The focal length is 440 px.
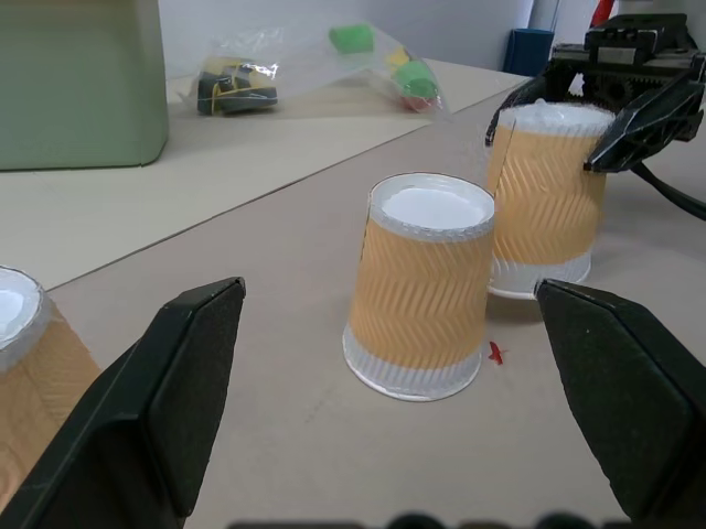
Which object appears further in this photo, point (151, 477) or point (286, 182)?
point (286, 182)

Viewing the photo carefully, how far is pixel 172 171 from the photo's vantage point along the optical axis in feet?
1.282

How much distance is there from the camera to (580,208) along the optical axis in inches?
8.51

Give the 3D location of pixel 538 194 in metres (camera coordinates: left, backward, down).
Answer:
(-0.091, -0.214, -0.036)

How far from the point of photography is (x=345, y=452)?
176 millimetres

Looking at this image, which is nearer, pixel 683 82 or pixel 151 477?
pixel 151 477

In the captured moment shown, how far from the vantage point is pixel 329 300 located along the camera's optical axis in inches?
9.92

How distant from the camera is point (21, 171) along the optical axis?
0.383 m

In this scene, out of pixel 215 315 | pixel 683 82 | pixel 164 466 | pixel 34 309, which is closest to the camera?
pixel 164 466

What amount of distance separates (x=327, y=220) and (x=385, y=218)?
15.9 centimetres

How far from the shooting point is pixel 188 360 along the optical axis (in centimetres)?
7.0

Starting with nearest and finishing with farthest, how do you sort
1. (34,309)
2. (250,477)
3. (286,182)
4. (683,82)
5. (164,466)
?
(164,466) < (34,309) < (250,477) < (683,82) < (286,182)

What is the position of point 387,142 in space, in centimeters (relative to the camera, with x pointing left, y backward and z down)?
(-3.6, -46.3, -13.2)

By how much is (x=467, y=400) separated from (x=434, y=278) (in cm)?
6.5

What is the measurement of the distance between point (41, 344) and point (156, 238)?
7.59 inches

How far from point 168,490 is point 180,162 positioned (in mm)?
390

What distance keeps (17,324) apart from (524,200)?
20.8 centimetres

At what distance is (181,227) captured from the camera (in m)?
0.313

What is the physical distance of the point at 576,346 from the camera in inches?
3.42

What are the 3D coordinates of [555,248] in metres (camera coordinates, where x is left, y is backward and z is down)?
(-0.104, -0.224, -0.009)

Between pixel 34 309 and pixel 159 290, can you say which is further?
pixel 159 290

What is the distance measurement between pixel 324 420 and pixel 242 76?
0.459m

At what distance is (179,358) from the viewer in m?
0.067
